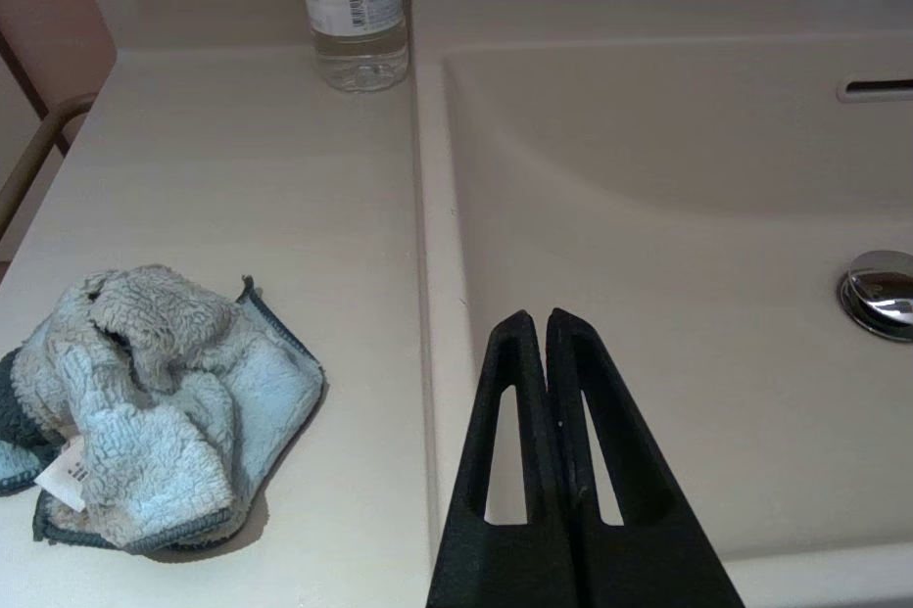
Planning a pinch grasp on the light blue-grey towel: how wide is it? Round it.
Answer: 14 cm
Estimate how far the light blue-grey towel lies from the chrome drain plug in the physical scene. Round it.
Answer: 41 cm
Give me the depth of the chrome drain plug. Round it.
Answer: 39 cm
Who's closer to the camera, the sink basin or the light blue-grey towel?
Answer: The light blue-grey towel
